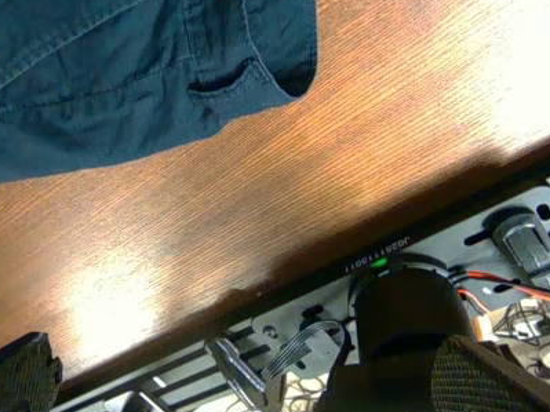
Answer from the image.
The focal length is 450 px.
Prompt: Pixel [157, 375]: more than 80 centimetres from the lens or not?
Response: No.

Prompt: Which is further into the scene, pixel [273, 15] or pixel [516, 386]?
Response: pixel [273, 15]

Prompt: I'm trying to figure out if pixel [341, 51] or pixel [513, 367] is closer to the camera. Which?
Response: pixel [513, 367]

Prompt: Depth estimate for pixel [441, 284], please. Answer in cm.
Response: 25.3

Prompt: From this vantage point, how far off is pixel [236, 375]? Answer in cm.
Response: 32.8

